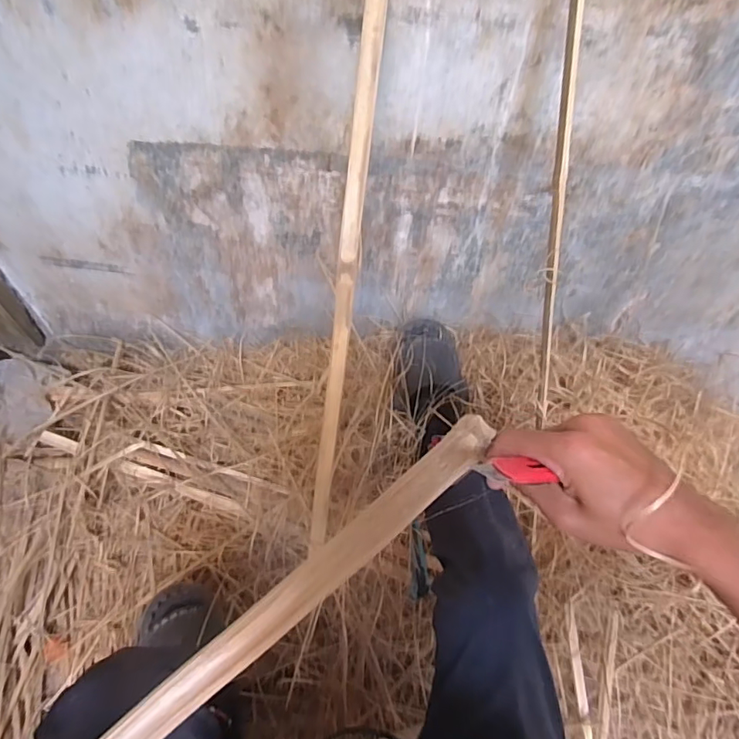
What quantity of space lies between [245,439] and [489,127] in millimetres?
684

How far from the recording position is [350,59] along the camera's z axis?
2.137 feet

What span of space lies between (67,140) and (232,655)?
0.794 m

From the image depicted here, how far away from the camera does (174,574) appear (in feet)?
2.930

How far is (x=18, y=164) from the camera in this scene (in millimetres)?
814

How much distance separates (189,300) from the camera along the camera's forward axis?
1021 millimetres

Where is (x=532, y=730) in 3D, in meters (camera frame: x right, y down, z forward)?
(0.143, 0.323, 0.426)

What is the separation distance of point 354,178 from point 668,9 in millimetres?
367

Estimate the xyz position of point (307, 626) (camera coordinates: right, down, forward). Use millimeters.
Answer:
(-105, 431, 791)

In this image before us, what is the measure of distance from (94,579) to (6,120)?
77.2cm

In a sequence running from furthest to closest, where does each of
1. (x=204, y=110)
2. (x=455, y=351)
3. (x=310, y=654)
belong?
(x=455, y=351) → (x=310, y=654) → (x=204, y=110)

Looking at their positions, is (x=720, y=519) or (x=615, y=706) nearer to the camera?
(x=720, y=519)

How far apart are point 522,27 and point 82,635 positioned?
1.115m

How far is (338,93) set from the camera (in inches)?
26.85

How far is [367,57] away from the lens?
605 millimetres

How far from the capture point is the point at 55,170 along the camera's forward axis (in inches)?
32.07

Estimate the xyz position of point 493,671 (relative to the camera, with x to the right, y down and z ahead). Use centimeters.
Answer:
(10.9, 27.2, 43.2)

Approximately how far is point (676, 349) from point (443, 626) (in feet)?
2.485

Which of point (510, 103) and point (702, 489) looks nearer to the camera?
point (510, 103)

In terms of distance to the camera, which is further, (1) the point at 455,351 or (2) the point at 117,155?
(1) the point at 455,351

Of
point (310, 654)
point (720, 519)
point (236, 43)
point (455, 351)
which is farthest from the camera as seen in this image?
point (455, 351)

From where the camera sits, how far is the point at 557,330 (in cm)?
95.6

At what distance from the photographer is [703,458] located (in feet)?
2.786
